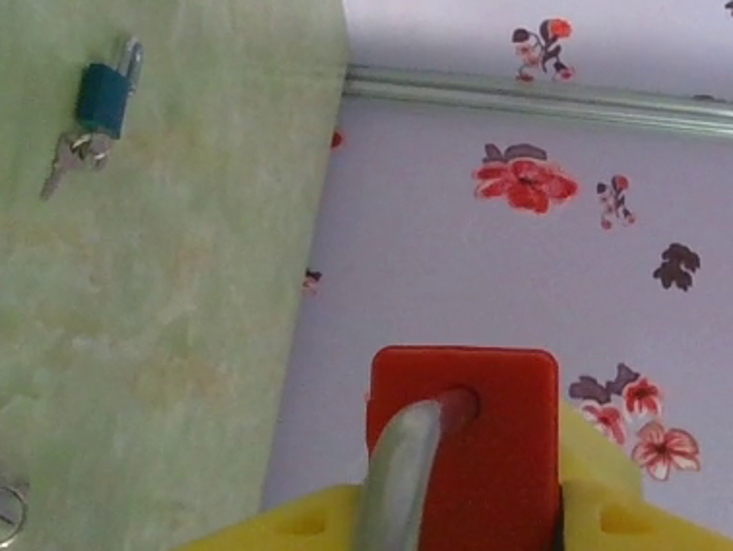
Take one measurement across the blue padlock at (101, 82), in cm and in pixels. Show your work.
Real size ≈ 2.2 cm
Edges: (82, 78), (133, 90)
Apparent size = √((133 − 82)² + (90 − 78)²) = 52 px
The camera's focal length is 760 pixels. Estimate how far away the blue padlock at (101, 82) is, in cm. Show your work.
Distance = focal length × real size / apparent size = 760 × 2.2 / 52 = 32.2 cm
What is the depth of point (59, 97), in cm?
28.9
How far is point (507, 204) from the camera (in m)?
0.85
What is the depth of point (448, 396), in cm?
8.1
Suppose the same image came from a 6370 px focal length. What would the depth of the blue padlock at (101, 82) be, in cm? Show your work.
Distance = focal length × real size / apparent size = 6370 × 2.2 / 52 = 269.5 cm
